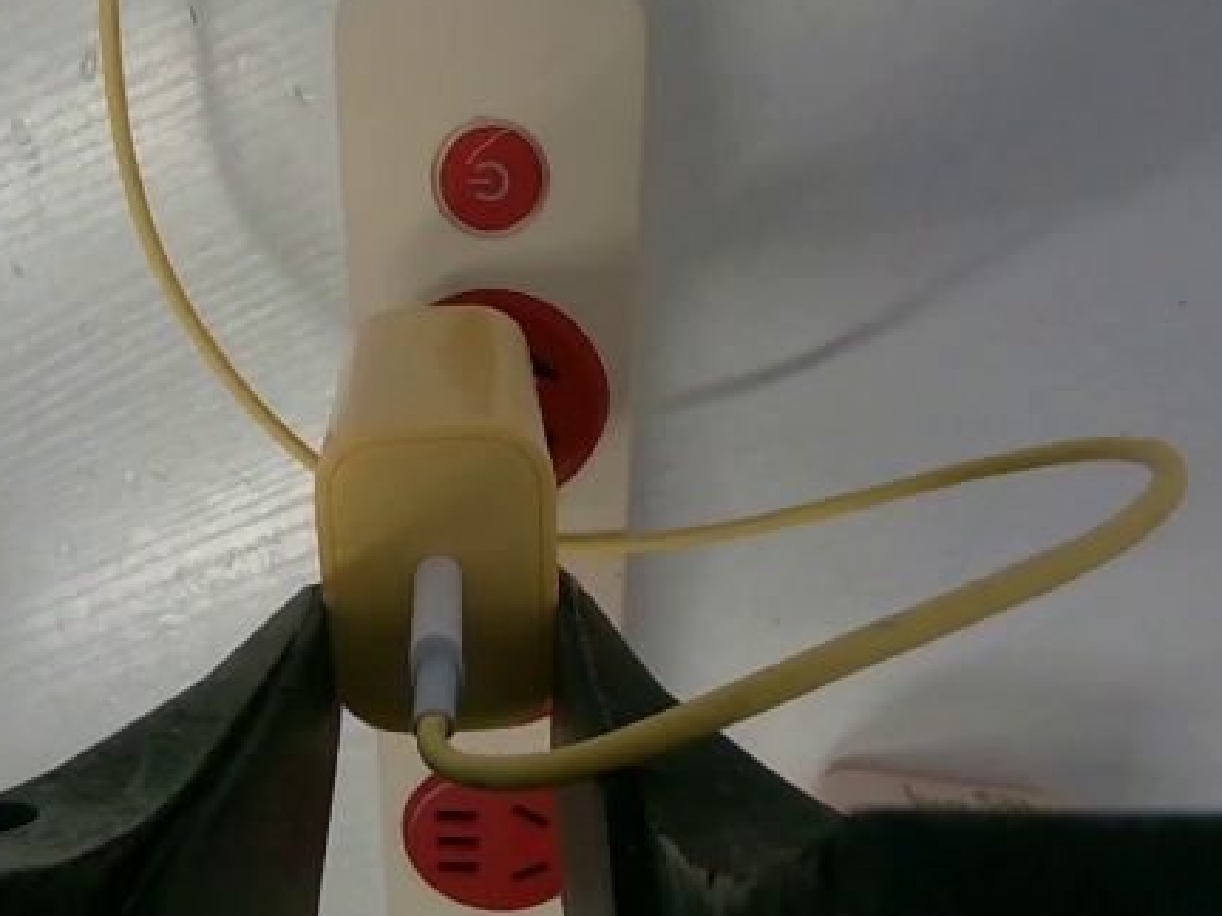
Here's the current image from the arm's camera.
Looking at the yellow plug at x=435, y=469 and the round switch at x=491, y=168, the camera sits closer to the yellow plug.
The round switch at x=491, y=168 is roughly 17 mm across.
